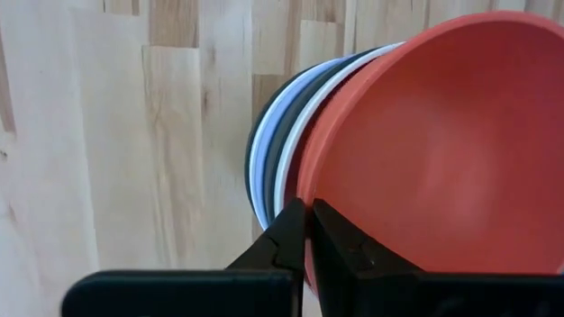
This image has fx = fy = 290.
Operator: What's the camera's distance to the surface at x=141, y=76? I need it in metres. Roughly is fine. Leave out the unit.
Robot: 0.24
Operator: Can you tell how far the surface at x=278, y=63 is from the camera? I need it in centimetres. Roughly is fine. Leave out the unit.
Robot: 27
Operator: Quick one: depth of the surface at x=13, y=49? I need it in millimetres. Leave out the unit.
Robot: 212
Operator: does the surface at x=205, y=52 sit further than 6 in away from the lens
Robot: yes
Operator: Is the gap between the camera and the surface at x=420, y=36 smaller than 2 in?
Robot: no
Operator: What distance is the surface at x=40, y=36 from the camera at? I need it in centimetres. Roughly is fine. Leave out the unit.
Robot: 21
